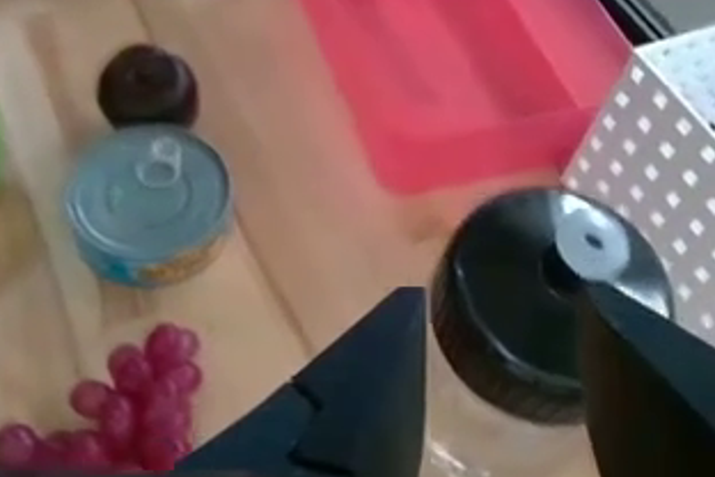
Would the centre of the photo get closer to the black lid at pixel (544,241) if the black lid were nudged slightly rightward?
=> No.
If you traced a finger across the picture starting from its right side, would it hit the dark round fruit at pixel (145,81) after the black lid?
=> Yes.
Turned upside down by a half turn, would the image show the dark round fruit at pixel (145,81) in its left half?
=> No.
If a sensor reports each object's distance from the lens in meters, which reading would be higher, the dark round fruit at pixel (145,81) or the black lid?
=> The dark round fruit.
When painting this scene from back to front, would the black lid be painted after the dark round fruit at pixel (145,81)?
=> Yes.
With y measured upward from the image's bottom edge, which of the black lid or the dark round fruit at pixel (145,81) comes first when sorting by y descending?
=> The dark round fruit.
